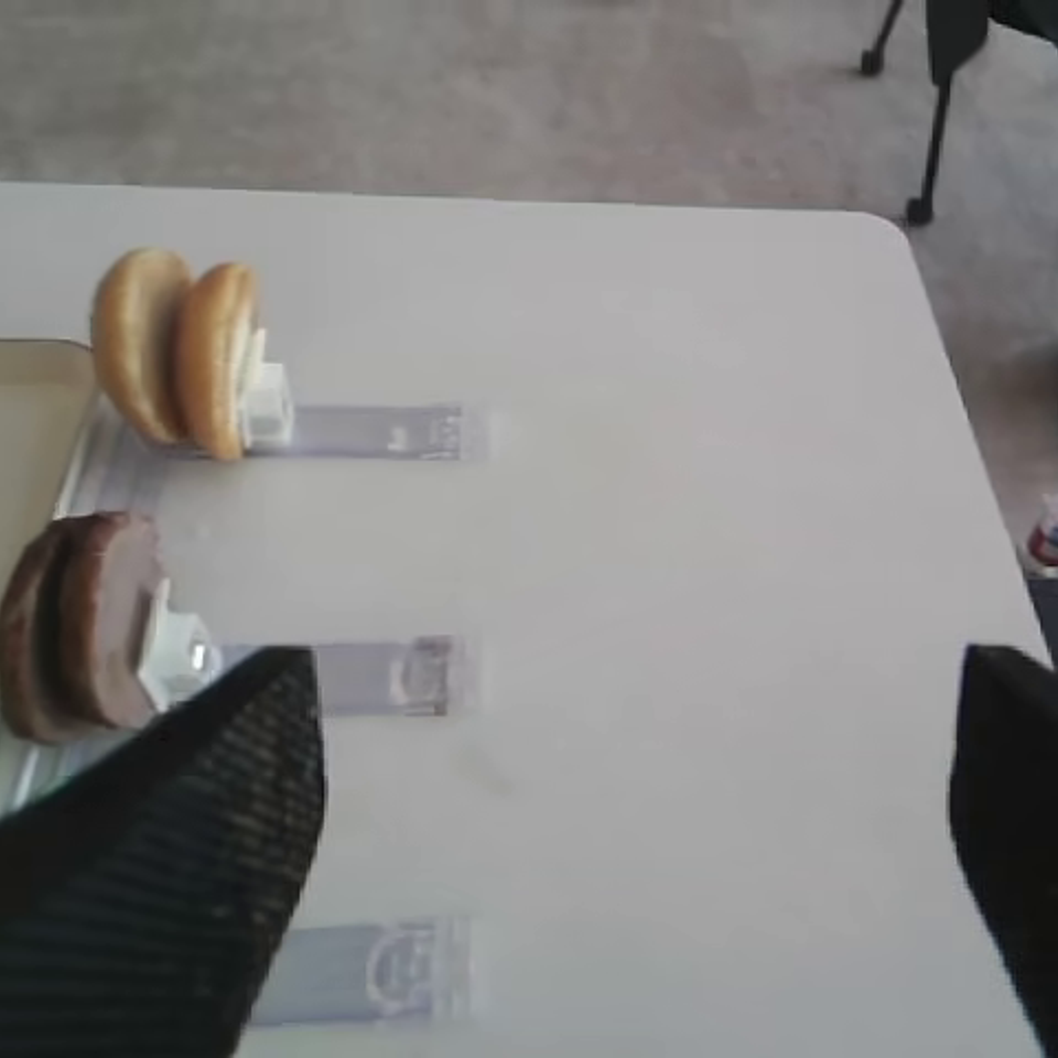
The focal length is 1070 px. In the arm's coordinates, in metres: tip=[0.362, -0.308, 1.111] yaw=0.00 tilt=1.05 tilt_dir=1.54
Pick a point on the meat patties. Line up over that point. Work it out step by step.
Meat patties: at (73, 624)
Where the gripper would land: below the picture
Error right in the picture ≈ -0.191 m
Error up in the picture ≈ 0.153 m
Picture right, in the arm's axes = (cos(yaw), sin(yaw)) = (cos(0.00), sin(0.00)) = (1.000, 0.000)
Picture up, in the arm's axes = (-sin(yaw), cos(yaw)) = (0.000, 1.000)
Move = error right × picture right + error up × picture up = -0.191 × (1.000, 0.000) + 0.153 × (0.000, 1.000) = (-0.191, 0.153) m
Goal = tip + move = (0.362, -0.308) + (-0.191, 0.153) = (0.171, -0.155) m
Length of the move = √((-0.191)² + 0.153²) = 0.245 m
Already lined up (within 0.02 m)? 0.245 ≥ 0.02, so no
